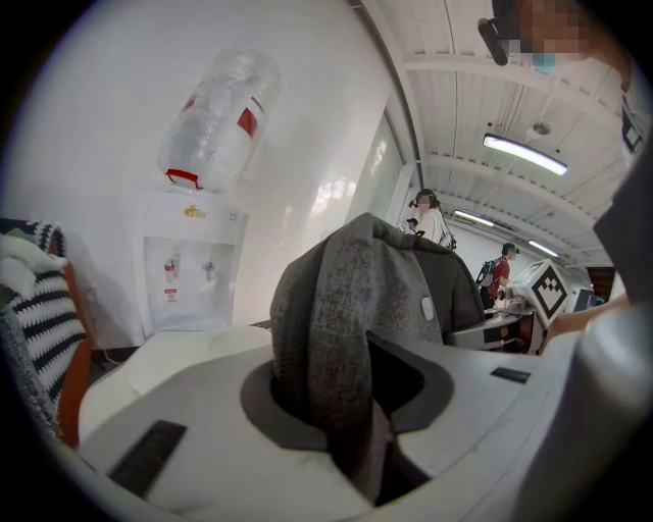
Distance of the surface at <365, 124> from the lens?
Options: 293.8 cm | 481.0 cm | 179.4 cm | 109.6 cm
-> 109.6 cm
Give me the depth of the surface at <351, 173>.
Options: 260.6 cm | 120.6 cm
-> 120.6 cm
Depth-wise, the surface at <459, 240> or the surface at <218, 248>: which comes first?
Options: the surface at <218, 248> | the surface at <459, 240>
-> the surface at <218, 248>
the depth at the surface at <258, 295>?
Options: 90.3 cm | 50.2 cm
-> 90.3 cm
Hey, which is nearer the camera, the surface at <194, 203> or the surface at <359, 124>?
Options: the surface at <359, 124> | the surface at <194, 203>
-> the surface at <194, 203>
Measure how far the surface at <365, 124> and the surface at <258, 295> are from each other.
Options: 19.9 cm | 80.1 cm | 160.6 cm | 39.9 cm
-> 160.6 cm
Estimate the true distance between the surface at <351, 173> and the surface at <459, 240>.
Options: 171.1 cm | 267.0 cm | 416.8 cm
-> 416.8 cm
